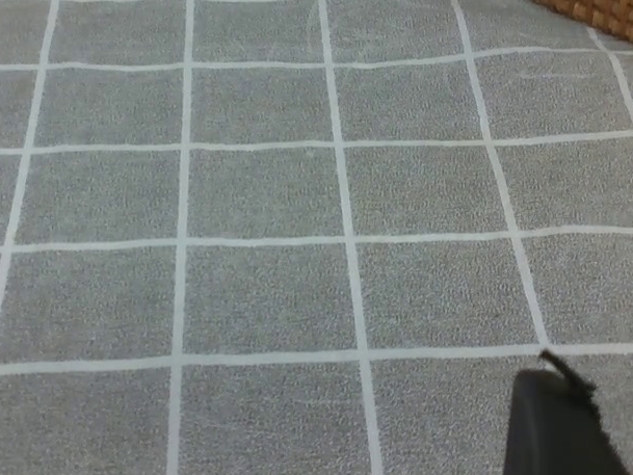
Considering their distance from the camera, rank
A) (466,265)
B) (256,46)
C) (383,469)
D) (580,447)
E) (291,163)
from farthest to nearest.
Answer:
(256,46)
(291,163)
(466,265)
(383,469)
(580,447)

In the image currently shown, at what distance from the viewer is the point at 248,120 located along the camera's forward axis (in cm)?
29.5

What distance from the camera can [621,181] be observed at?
286 mm

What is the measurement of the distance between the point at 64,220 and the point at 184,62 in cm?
7.6

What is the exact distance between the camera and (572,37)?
0.330m

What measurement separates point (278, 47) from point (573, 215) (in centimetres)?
11.5

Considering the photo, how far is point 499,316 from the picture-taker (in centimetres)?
25.1

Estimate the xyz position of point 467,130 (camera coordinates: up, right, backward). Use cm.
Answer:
(3.4, 4.8, -29.7)

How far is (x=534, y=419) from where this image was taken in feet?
0.329

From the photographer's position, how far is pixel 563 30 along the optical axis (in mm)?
332

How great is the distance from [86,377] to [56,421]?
0.013 meters

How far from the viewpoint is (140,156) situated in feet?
0.928

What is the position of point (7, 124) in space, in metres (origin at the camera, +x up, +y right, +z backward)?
(0.035, -0.096, -0.289)

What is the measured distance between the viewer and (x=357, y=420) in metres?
0.229

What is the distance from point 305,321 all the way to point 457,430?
1.88 inches

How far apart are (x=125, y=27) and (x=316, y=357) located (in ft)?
0.485

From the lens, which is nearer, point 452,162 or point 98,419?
point 98,419

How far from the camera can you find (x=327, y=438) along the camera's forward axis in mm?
226

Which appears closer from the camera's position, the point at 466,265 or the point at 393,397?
the point at 393,397

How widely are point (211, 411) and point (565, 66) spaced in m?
0.175

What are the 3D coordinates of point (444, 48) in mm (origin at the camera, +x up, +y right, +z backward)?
(66, 44, -323)

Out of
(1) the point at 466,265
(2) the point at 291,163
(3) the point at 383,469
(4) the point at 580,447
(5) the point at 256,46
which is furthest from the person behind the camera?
(5) the point at 256,46

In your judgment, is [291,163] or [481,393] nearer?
[481,393]
